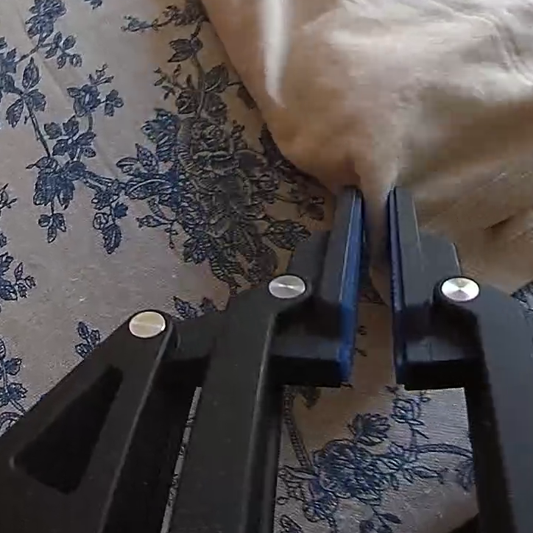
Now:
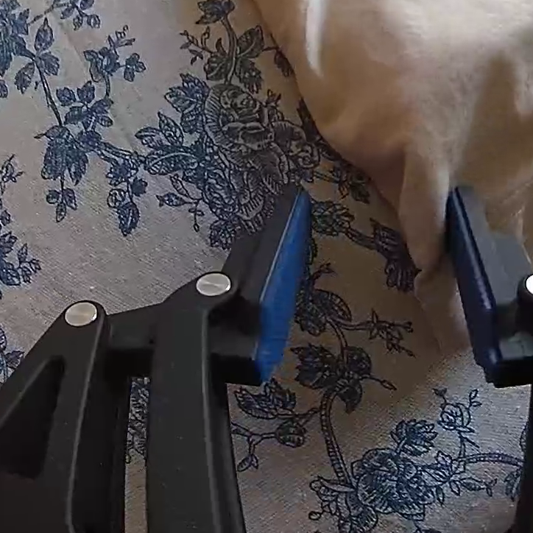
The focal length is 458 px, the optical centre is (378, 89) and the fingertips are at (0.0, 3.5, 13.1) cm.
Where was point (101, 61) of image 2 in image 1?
[84, 97]
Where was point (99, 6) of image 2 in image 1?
[80, 46]
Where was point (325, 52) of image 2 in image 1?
[283, 84]
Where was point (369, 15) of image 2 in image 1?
[324, 48]
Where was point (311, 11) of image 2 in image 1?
[270, 48]
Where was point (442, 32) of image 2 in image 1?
[390, 59]
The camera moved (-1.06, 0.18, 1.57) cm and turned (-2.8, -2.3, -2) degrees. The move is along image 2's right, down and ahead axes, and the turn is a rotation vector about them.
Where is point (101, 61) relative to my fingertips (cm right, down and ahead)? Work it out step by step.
Match in image 1: (84, 97)
Lens distortion: too large to triangulate
Estimated depth ≈ 14.5 cm
Right of the camera ≈ -10.1 cm
Down from the camera ≈ -1.0 cm
From the fingertips = (right, down, depth) − fingertips = (-10.1, -1.0, 14.5) − (0.0, 3.5, 13.1) = (-10.1, -4.5, 1.4) cm
Would the fingertips close on that exact spot? no
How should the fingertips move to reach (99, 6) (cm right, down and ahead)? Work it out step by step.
Match in image 1: (80, 46)
Lens distortion: too large to triangulate
Estimated depth ≈ 16.1 cm
Right of the camera ≈ -11.5 cm
Down from the camera ≈ -3.4 cm
From the fingertips = (right, down, depth) − fingertips = (-11.5, -3.4, 16.1) − (0.0, 3.5, 13.1) = (-11.5, -6.9, 3.0) cm
Would the fingertips close on that exact spot? no
